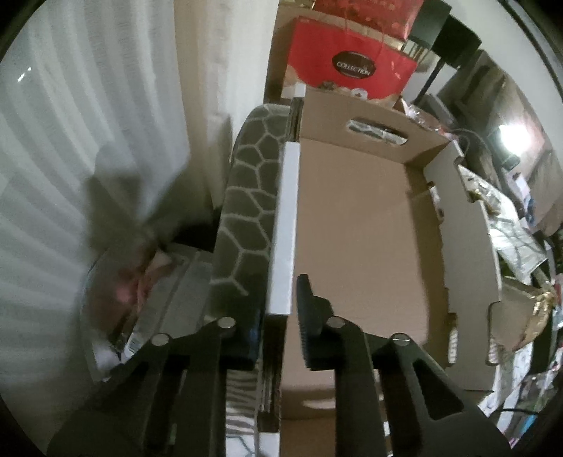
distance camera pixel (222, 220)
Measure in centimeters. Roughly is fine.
Its depth is about 16 centimetres.
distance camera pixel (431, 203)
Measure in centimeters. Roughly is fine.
Its depth is about 20 centimetres.
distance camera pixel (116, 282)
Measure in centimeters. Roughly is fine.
Its depth is about 33 centimetres.
